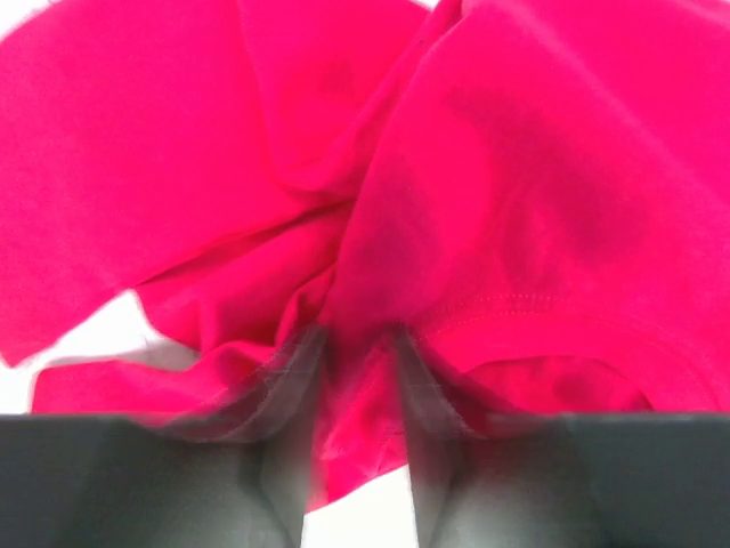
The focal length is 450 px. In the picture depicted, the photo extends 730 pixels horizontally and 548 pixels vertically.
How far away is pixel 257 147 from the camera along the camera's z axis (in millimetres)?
148

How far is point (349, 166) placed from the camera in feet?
0.441

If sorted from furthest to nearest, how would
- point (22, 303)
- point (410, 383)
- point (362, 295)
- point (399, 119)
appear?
1. point (22, 303)
2. point (362, 295)
3. point (399, 119)
4. point (410, 383)

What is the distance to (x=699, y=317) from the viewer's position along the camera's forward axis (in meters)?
0.133

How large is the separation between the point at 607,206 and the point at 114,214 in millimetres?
154

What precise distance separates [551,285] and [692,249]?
0.125 feet

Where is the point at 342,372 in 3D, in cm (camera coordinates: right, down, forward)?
(-0.7, 3.2, 14.7)

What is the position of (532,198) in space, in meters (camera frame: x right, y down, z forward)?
(0.049, -0.022, 0.129)

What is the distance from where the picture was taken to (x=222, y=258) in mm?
152

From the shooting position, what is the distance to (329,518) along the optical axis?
0.622 ft

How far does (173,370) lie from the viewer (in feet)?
0.589

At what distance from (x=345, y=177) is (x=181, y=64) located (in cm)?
7.0

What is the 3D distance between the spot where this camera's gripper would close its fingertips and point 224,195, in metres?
0.065

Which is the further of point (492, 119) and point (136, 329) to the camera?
point (136, 329)

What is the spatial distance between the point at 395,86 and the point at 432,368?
82 mm

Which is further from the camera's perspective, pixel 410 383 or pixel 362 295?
pixel 362 295

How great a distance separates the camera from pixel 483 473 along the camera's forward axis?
4.4 cm

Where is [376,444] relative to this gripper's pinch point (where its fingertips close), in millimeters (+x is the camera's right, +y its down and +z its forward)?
(7, 40, 10)

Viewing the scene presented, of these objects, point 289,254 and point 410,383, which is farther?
point 289,254

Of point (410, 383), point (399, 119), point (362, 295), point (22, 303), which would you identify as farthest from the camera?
point (22, 303)

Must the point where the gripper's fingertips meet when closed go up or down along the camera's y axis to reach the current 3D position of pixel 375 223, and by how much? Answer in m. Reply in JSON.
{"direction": "up", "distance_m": 0.036}

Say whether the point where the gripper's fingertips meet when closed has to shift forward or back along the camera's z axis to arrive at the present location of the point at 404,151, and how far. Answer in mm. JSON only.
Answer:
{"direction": "back", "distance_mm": 29}

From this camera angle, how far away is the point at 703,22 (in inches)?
4.73

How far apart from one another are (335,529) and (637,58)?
0.663 feet

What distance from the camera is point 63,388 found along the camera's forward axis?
0.177m

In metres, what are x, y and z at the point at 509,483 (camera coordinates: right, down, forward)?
(0.012, 0.018, 0.037)

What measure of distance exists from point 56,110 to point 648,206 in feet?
0.613
